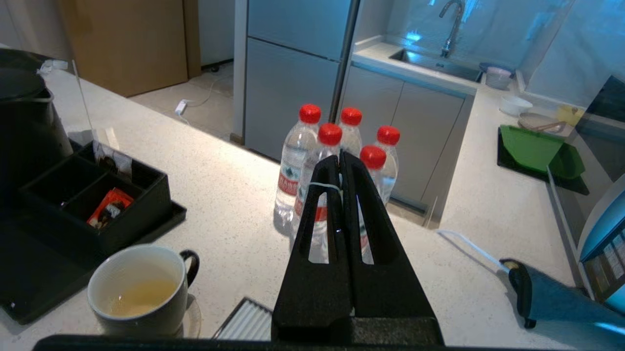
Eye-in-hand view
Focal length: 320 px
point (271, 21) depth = 1631 mm
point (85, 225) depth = 406 mm
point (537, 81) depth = 1244 mm
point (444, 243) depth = 556 mm
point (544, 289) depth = 428 mm
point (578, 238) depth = 534 mm
